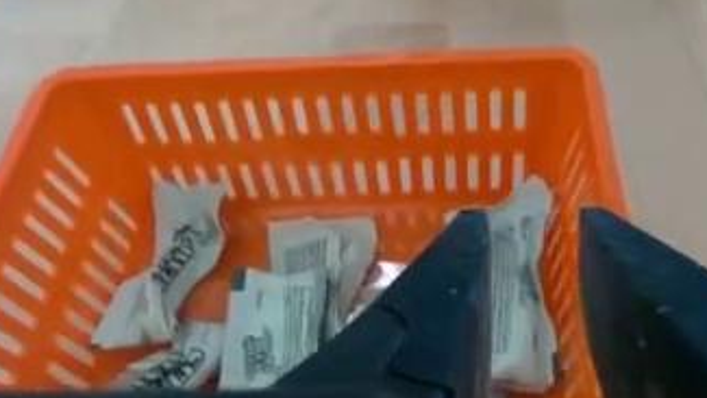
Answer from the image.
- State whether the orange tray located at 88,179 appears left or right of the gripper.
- Left
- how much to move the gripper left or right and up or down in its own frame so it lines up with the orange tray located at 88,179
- 116 millimetres left, 32 millimetres down
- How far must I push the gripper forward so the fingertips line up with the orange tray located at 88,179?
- 82 millimetres
